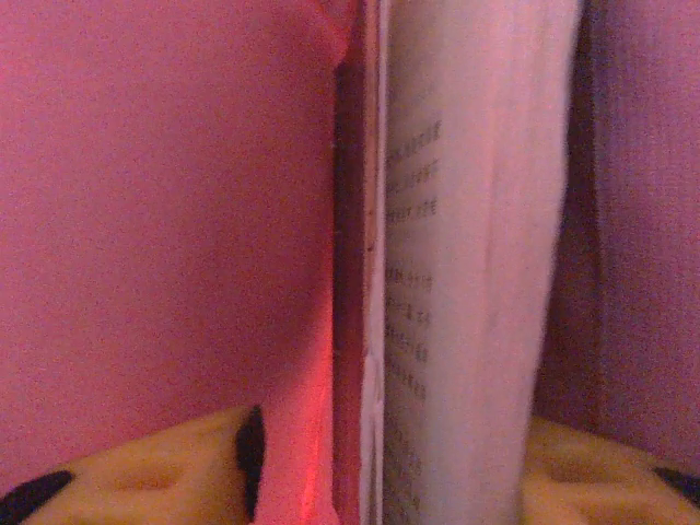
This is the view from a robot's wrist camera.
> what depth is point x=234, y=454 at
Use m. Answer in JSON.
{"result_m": 0.075}
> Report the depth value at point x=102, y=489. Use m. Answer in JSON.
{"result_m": 0.060}
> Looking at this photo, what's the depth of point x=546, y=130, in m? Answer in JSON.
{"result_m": 0.051}
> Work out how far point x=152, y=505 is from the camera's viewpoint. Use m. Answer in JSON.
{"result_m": 0.056}
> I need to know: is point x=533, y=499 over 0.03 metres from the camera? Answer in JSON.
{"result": true}
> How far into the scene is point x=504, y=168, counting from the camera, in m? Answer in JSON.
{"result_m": 0.050}
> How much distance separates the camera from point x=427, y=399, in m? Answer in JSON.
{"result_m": 0.061}
